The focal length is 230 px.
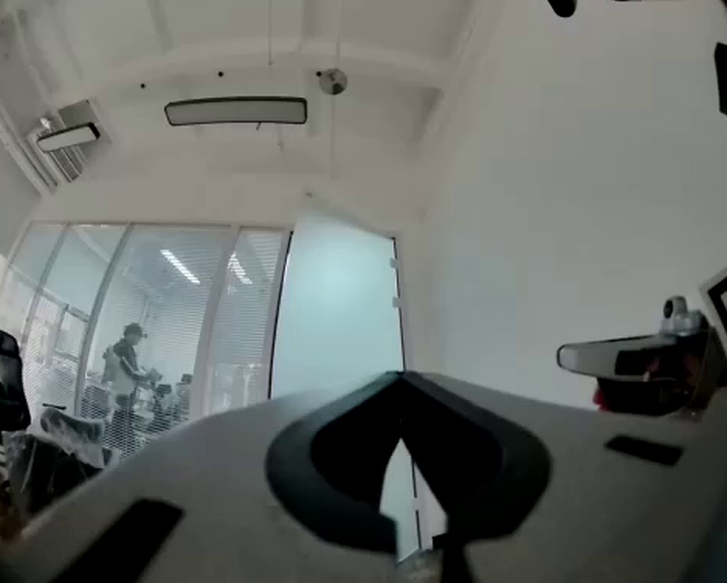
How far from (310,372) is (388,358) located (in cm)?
58.7

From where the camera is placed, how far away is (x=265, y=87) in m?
1.838

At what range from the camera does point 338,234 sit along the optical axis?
1.570 m

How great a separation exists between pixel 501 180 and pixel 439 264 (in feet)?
2.584

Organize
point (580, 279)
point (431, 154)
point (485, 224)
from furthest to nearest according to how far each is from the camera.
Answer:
1. point (431, 154)
2. point (485, 224)
3. point (580, 279)

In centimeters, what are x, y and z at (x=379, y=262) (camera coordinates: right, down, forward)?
(11.8, -22.2, 180.8)

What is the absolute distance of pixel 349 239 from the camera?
1.642 metres

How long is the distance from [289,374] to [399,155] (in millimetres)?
2509

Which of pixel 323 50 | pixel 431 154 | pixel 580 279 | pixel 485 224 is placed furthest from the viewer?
pixel 431 154

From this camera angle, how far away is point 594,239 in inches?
19.61

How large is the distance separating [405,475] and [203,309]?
176.5 centimetres

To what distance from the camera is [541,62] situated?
0.587m

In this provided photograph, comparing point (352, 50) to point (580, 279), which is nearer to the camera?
point (580, 279)

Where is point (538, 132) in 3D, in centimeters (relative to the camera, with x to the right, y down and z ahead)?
(75.4, -69.1, 69.8)

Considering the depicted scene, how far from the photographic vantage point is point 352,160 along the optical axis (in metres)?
2.321

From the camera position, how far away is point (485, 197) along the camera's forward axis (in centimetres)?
112.2

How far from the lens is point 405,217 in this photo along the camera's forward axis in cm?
207.8

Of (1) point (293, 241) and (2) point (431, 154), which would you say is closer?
(1) point (293, 241)

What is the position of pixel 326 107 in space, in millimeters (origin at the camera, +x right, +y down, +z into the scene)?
(-478, -1952, 2086)

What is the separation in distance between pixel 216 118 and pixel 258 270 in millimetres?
1211

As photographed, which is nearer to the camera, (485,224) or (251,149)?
(485,224)

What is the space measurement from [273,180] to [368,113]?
1.266 m

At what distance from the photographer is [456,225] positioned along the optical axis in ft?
4.755
